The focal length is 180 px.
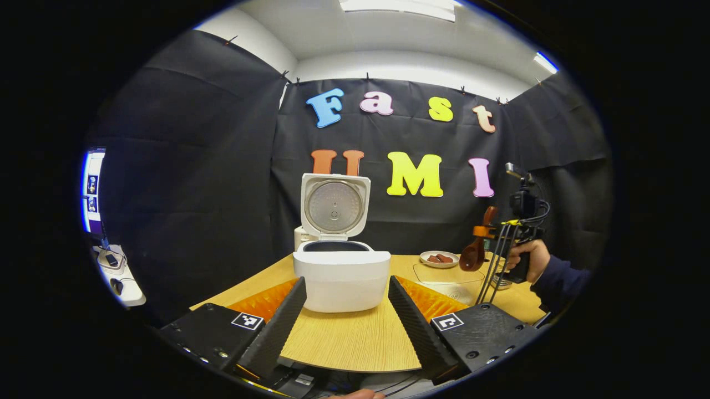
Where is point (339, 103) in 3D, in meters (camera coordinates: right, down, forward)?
(-0.106, -0.777, 1.043)

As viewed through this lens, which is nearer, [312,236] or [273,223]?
[312,236]

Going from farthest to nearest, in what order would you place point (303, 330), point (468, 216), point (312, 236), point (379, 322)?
point (468, 216)
point (312, 236)
point (379, 322)
point (303, 330)

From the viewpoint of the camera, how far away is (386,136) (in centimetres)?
104.1

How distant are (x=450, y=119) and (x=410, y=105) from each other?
1.036ft

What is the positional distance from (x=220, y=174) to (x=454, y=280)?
1186 millimetres

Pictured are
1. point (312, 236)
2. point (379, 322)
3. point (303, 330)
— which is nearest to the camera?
point (303, 330)

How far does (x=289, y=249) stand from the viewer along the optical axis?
1.042 m

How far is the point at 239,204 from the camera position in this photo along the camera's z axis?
0.825 m

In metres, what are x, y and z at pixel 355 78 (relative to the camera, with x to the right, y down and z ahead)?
(0.006, -1.074, 1.036)

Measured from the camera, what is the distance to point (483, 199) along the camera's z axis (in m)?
0.951

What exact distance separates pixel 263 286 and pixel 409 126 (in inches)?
48.34

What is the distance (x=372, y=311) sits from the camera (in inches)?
14.69

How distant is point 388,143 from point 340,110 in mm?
424

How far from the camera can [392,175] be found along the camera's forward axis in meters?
1.034

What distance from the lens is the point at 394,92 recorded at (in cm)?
102.5

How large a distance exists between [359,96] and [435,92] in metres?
0.600

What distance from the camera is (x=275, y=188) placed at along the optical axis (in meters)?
1.030

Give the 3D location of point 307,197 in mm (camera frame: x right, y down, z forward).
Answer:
(-153, -20, 557)

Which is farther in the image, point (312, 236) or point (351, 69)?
point (351, 69)

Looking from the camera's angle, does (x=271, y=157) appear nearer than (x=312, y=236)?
No

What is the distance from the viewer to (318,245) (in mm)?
548

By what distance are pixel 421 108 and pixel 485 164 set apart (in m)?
0.621
